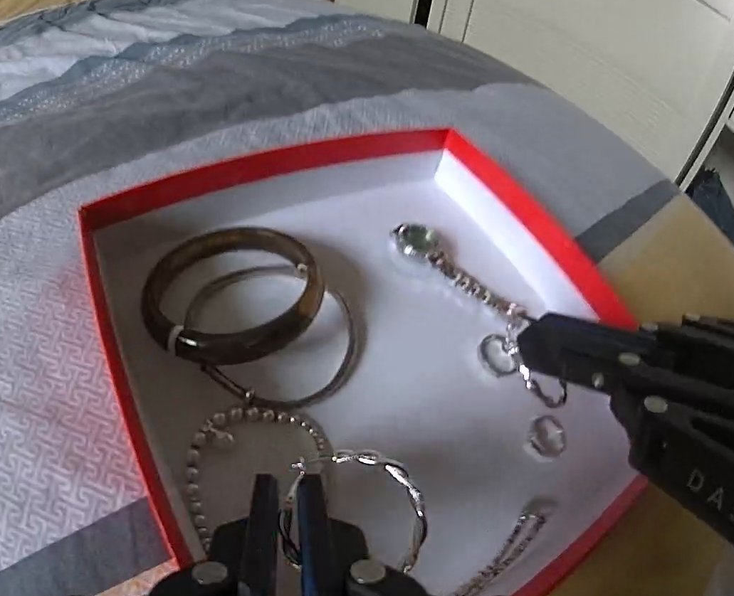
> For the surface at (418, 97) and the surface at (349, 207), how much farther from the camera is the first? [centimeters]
about 11.1 cm
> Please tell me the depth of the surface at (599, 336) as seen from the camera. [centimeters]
about 13.6 cm
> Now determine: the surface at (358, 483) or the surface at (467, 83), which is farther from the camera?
the surface at (467, 83)
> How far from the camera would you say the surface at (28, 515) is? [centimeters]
about 10.4 cm
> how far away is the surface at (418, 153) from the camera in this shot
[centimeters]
about 24.3 cm
